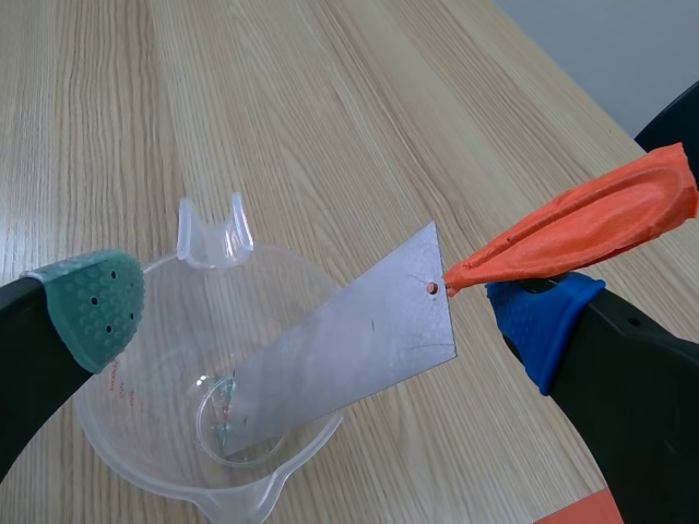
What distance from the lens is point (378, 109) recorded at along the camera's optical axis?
1.219 ft

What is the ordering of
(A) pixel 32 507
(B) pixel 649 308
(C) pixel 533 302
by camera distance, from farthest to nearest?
(B) pixel 649 308, (A) pixel 32 507, (C) pixel 533 302

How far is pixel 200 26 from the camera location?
0.410 m

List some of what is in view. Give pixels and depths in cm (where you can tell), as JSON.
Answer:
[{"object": "grey metal sheet", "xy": [350, 349], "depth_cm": 13.2}, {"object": "clear plastic measuring cup", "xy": [141, 436]}]

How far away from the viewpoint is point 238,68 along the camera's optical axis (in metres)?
0.380

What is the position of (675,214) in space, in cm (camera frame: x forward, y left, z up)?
(7.1, -5.4, 0.8)

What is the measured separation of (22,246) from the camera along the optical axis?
254mm

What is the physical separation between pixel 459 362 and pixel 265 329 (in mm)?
113

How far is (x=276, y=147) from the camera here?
1.078 ft

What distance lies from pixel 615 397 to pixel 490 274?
0.032m

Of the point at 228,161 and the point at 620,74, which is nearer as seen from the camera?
the point at 228,161

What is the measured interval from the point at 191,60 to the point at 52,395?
368mm

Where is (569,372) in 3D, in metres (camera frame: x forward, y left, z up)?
(0.088, -0.044, -0.024)

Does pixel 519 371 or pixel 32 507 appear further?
pixel 519 371

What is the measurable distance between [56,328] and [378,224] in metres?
0.230

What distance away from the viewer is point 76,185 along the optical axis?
28.4cm

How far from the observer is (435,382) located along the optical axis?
0.238 m

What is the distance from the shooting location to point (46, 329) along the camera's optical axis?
0.082 m
